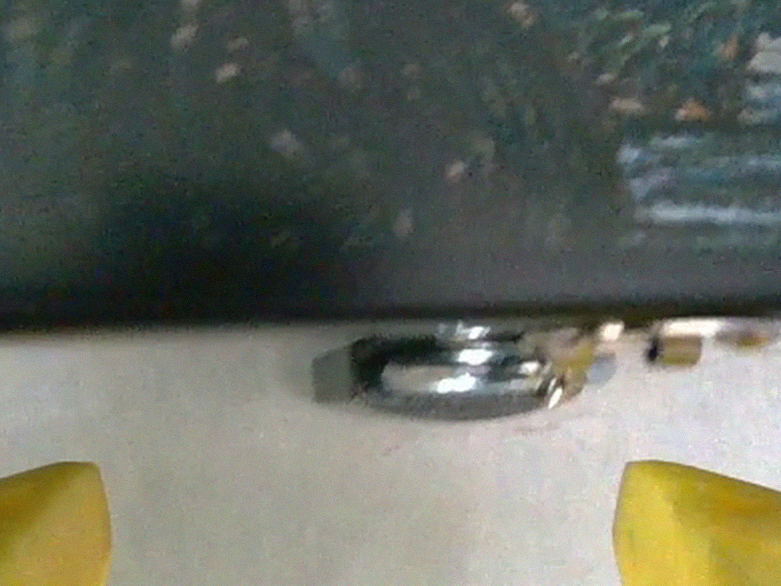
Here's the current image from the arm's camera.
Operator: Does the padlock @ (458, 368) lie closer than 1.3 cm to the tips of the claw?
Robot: No
